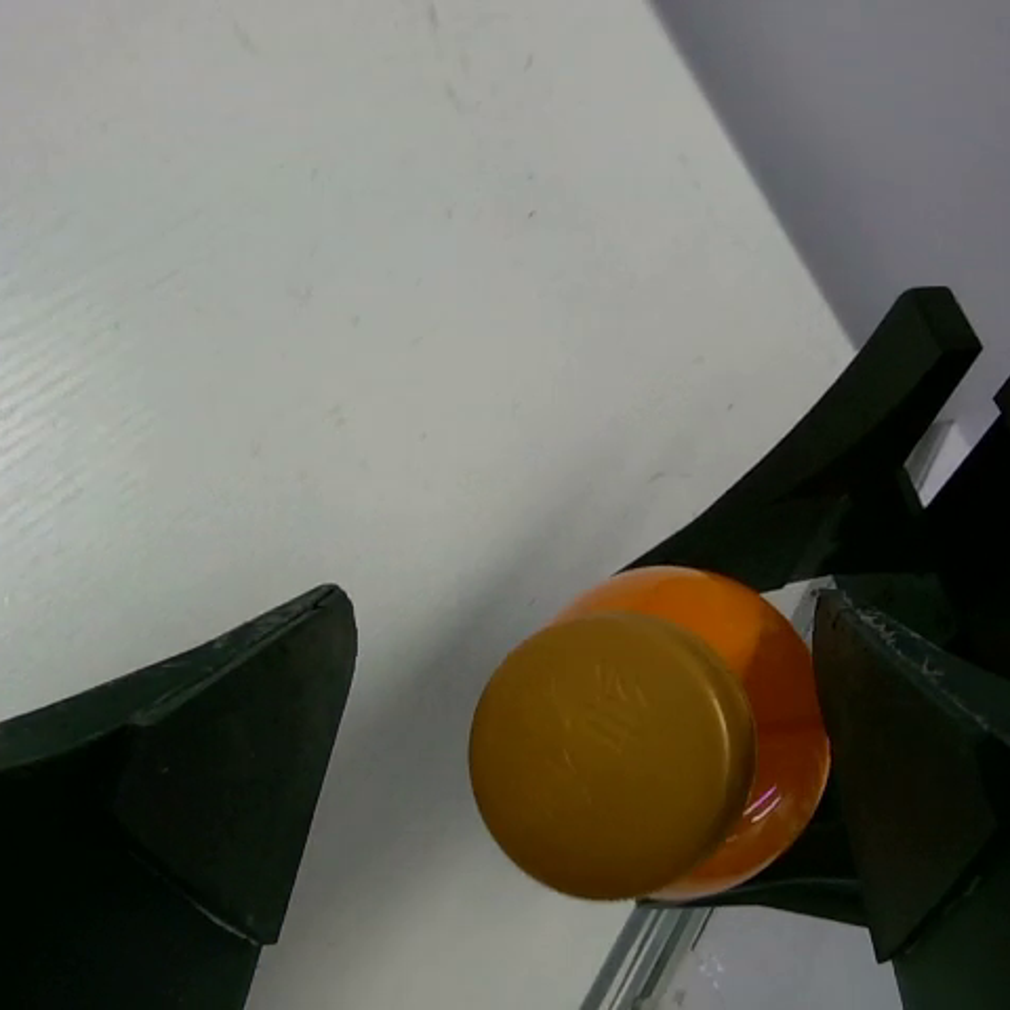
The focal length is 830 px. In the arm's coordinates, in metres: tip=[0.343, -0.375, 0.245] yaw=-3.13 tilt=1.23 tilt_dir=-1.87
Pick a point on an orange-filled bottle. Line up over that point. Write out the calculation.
Orange-filled bottle: at (651, 752)
Going straight down, the gripper lands at: (215, 655)
Error right in the image ≈ -0.009 m, after correcting for the viewing angle (in raw pixels, the point is right of the landing spot)
Error up in the image ≈ -0.024 m
Image right, in the arm's axes = (cos(yaw), sin(yaw)) = (cos(-3.13), sin(-3.13)) = (-1.000, -0.012)
Image up, in the arm's axes = (-sin(yaw), cos(yaw)) = (0.012, -1.000)
Move = error right × image right + error up × image up = -0.009 × (-1.000, -0.012) + (-0.024) × (0.012, -1.000) = (0.009, 0.024) m
Target = tip + move = (0.343, -0.375) + (0.009, 0.024) = (0.352, -0.351) m
Distance to move = √(0.009² + 0.024²) = 0.026 m
Lined up to begin with (within 0.02 m)? 0.026 ≥ 0.02, so no
